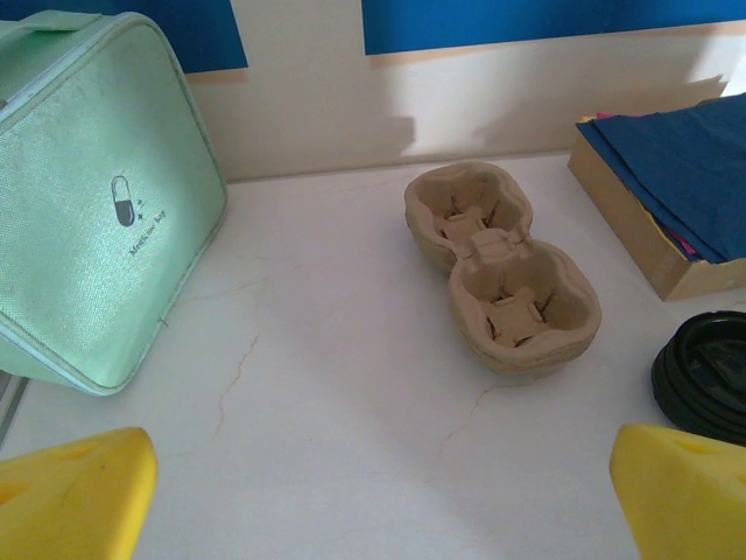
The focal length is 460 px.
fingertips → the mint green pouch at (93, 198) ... 12.9 in.
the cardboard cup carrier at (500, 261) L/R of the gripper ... Right.
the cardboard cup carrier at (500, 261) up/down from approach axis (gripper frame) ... 3.1 in down.
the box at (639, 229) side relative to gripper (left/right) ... Right.
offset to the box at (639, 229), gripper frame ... 9.7 in right, 2.8 in down, 13.4 in forward.
